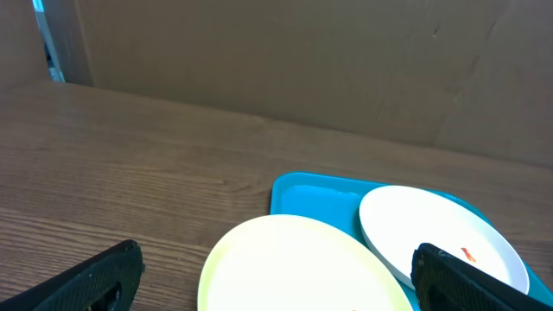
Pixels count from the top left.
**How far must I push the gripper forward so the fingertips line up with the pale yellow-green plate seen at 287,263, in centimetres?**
12.7 cm.

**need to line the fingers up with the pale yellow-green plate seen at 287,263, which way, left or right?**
Right.

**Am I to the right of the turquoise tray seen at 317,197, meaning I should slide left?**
No.

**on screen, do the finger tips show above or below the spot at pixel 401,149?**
Below.

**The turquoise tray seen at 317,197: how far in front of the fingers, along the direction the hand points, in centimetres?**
25.8 cm.

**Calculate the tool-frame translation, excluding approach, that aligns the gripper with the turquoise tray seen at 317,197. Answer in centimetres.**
5.7 cm to the right, 15.3 cm down.

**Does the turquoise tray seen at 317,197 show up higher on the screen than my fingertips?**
Yes.

